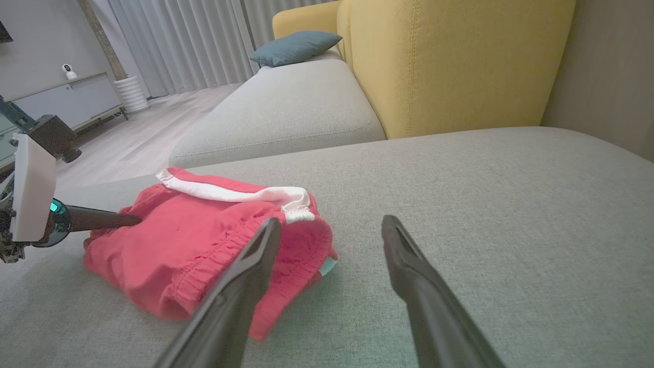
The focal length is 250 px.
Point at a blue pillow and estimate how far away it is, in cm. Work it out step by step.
Location: (292, 49)
Endpoints: (255, 62), (336, 34)
Size in pixels = √((336 - 255)² + (62 - 34)²) = 86 px
Real size ≈ 56.2 cm
Depth = focal length × real size / size in pixels = 250 × 56.2 / 86 = 163.4 cm
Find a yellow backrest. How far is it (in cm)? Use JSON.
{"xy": [452, 60], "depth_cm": 44.3}
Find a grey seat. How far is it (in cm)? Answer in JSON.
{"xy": [521, 202], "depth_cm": 24.2}
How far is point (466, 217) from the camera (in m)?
0.23
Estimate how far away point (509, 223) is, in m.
0.22
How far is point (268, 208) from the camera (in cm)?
18.3
